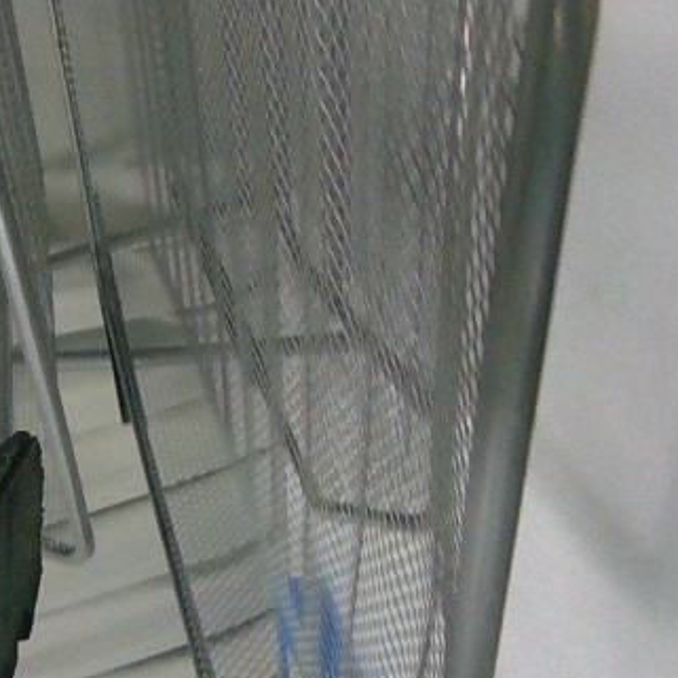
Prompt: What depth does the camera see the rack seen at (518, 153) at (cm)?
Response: 8.6 cm

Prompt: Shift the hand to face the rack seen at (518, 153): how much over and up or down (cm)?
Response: right: 1.6 cm, then up: 3.5 cm

